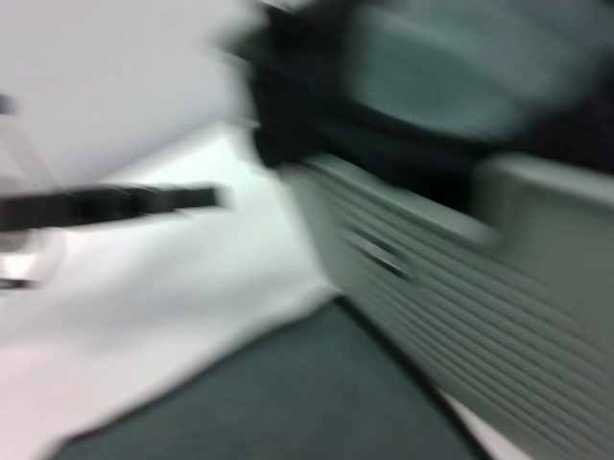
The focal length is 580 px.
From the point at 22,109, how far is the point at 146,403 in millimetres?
378

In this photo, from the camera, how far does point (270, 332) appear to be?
1.332 feet

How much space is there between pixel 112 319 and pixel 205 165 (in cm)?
24.1

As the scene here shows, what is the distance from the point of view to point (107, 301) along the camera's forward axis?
0.483m

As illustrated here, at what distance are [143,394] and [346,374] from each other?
0.137m

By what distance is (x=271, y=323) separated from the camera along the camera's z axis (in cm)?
41.3

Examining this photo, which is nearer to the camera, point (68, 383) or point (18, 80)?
point (68, 383)

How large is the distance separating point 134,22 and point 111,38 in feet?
0.100

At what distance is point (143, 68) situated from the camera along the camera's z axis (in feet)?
2.159

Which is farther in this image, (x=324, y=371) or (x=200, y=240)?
(x=200, y=240)

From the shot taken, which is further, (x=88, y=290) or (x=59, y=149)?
(x=59, y=149)

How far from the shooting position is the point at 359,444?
319mm

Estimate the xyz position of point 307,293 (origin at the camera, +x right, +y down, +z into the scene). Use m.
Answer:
(-0.004, 0.046, 0.431)

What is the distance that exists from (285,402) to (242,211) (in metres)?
0.238

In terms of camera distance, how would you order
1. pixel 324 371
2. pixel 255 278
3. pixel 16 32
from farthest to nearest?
pixel 16 32, pixel 255 278, pixel 324 371

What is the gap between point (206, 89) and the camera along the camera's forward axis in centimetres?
71.2

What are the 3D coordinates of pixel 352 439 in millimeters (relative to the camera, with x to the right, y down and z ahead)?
(22, 115, 322)

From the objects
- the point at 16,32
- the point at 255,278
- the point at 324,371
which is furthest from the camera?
the point at 16,32

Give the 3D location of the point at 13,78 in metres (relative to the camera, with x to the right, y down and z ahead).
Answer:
(-0.299, -0.154, 0.586)

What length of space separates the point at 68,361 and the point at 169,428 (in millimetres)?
123

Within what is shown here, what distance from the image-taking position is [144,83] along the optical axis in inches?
26.22

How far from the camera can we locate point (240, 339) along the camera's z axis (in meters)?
0.408

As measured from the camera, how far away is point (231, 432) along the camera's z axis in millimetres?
343
